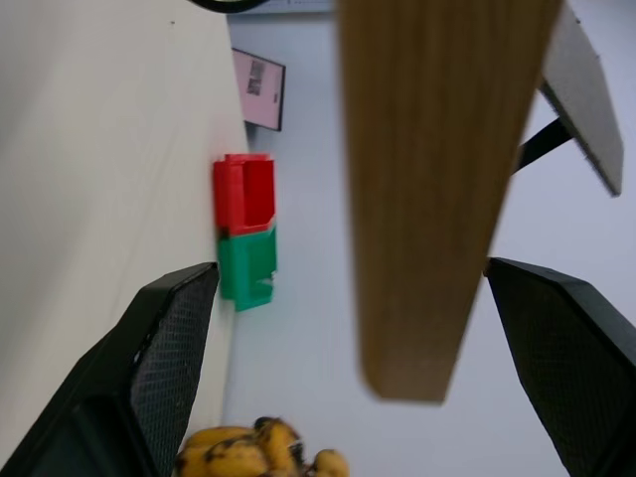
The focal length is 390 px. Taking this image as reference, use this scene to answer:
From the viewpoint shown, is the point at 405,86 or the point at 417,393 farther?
the point at 417,393

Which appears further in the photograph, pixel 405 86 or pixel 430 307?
pixel 430 307

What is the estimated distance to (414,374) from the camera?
125 millimetres

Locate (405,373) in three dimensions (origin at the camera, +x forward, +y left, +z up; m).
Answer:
(0.125, -0.030, -0.043)

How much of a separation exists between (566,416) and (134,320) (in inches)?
3.16

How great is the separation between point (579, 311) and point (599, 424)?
0.018m

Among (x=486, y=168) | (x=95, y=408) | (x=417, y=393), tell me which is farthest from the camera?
(x=417, y=393)

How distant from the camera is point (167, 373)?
0.071 meters

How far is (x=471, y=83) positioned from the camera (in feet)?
0.231

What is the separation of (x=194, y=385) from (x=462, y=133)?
77 millimetres

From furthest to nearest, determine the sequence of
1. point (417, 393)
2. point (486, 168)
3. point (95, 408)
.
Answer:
point (417, 393), point (486, 168), point (95, 408)

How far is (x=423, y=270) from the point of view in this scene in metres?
0.097

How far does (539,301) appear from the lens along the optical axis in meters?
0.080

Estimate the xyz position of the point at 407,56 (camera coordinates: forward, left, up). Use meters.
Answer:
(0.069, -0.017, 0.032)

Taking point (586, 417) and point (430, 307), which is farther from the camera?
point (430, 307)

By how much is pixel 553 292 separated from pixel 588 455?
0.092 feet

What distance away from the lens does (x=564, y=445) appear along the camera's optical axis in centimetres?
7.1

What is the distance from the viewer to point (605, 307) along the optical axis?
0.070 metres

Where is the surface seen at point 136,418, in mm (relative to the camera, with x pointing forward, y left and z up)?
(60, 27, -28)

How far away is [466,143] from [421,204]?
1.6cm

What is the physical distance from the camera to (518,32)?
0.213 ft

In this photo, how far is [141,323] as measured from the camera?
0.067 metres
